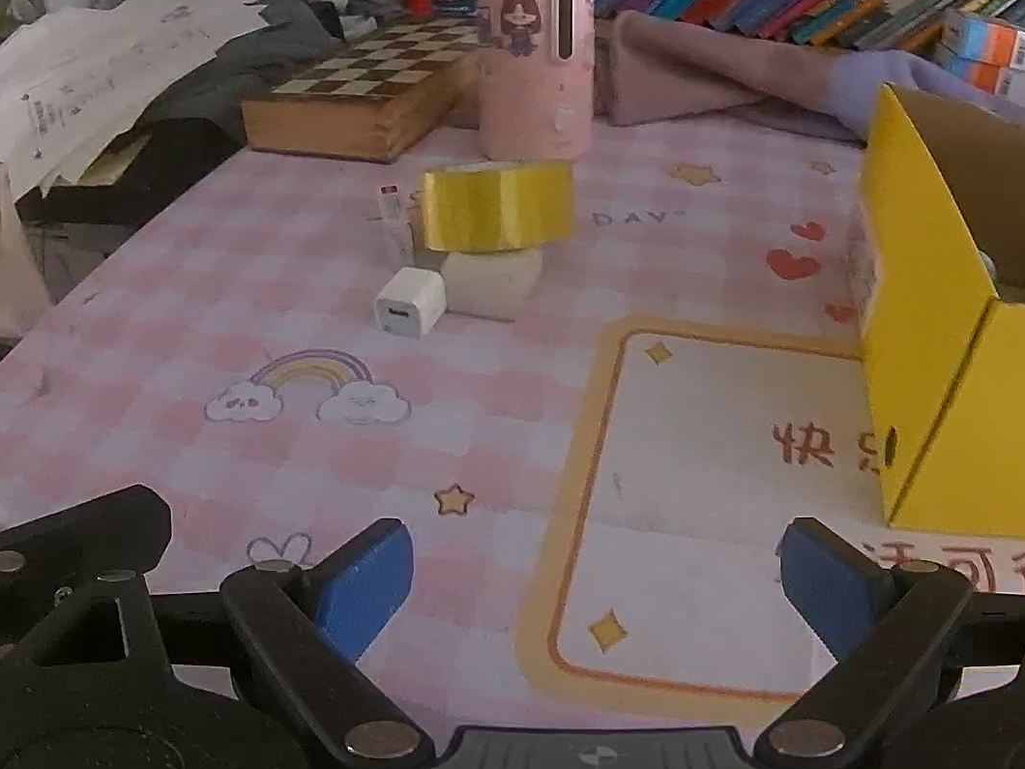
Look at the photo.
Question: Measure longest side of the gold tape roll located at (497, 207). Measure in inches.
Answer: 3.3 inches, roughly.

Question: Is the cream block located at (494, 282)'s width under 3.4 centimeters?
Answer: Nope.

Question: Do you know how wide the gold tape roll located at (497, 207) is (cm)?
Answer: Probably around 4.5 centimeters.

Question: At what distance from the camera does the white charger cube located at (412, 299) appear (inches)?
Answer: 13.5 inches or so.

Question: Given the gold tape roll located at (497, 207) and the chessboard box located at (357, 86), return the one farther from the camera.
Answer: The chessboard box is farther.

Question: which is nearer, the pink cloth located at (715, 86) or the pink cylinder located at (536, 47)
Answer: The pink cylinder, it seems.

